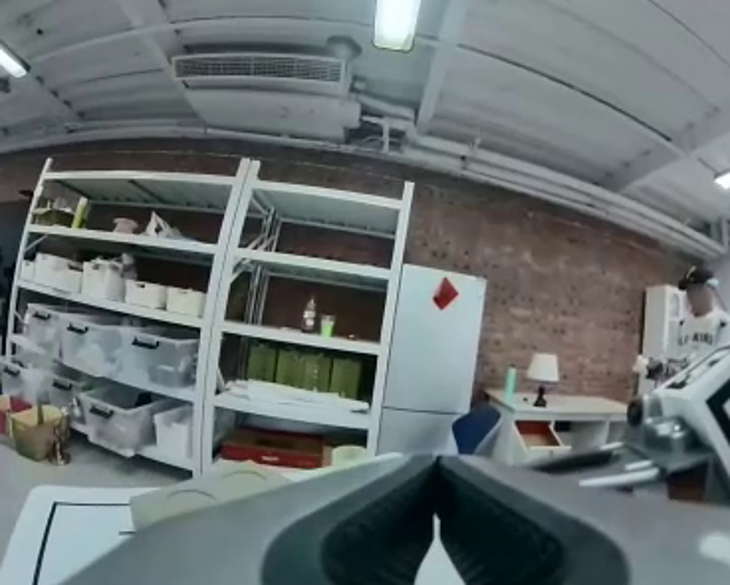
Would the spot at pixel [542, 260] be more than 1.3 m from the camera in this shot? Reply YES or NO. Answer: YES
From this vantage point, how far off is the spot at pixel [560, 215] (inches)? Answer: approximately 92.4 in
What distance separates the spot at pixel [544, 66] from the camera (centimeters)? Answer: approximately 141.8 cm
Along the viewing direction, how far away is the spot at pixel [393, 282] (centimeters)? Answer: approximately 162.3 cm
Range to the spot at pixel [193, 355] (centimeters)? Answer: approximately 167.1 cm
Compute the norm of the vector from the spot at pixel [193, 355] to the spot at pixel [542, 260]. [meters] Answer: approximately 2.702 m
